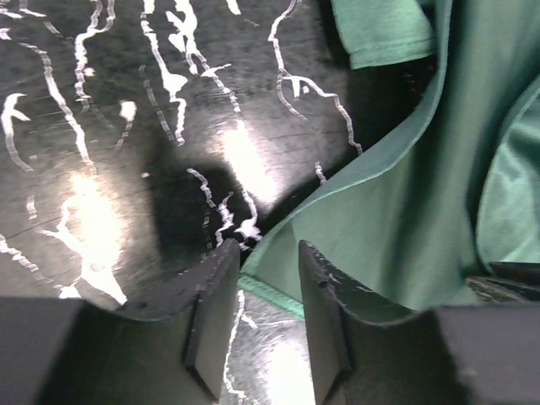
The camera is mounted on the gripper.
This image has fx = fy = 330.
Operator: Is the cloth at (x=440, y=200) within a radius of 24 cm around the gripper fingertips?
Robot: yes
